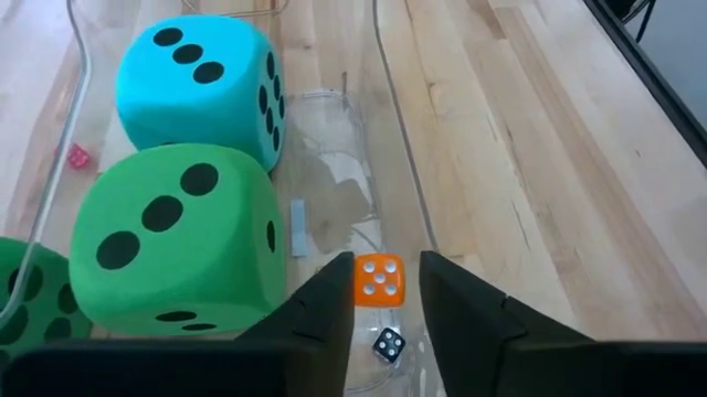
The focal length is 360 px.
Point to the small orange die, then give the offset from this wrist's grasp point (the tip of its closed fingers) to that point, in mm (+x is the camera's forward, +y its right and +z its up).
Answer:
[379, 279], offset (-6, -3, -3)

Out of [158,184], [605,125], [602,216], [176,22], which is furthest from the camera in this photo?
[605,125]

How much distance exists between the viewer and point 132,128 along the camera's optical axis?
0.199 meters

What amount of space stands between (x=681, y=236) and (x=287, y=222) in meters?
0.264

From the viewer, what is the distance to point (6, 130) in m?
0.283

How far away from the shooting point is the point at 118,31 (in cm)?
34.2

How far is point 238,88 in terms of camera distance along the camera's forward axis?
0.628 feet

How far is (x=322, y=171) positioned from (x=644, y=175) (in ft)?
0.778

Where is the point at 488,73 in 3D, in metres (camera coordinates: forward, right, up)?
(0.312, 0.116, 0.113)

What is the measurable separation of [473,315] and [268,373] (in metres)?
0.047

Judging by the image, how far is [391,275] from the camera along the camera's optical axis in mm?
105

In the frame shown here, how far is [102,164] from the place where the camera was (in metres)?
0.267

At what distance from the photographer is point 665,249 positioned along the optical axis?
23.3 cm

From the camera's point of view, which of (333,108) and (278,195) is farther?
(333,108)

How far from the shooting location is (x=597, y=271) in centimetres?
22.5

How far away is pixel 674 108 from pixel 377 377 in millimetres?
314

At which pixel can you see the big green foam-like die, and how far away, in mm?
(166,248), 144 mm

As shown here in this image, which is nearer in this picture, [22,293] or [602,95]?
[22,293]

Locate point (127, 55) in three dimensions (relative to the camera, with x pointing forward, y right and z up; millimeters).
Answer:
(203, -131, 84)
